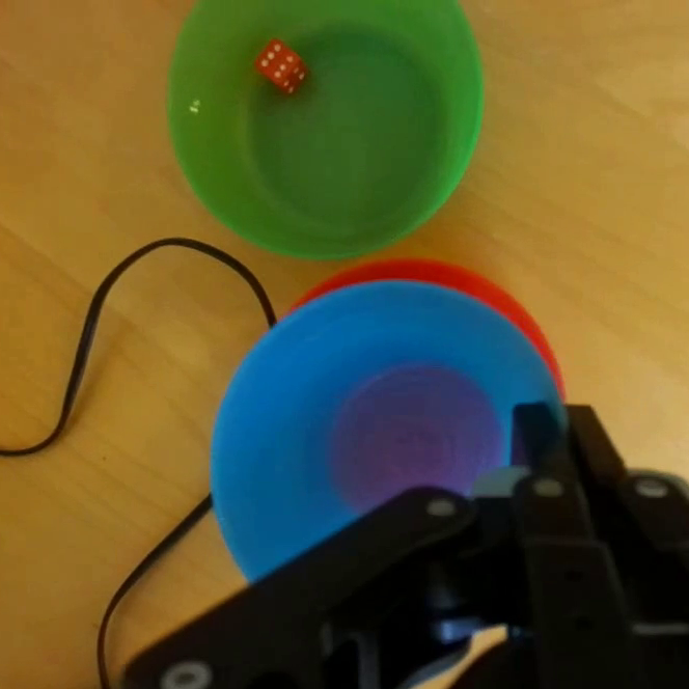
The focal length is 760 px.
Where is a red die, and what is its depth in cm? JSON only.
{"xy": [281, 67], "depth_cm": 31.1}
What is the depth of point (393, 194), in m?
0.33
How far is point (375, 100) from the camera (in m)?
0.32
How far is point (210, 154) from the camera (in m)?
0.31
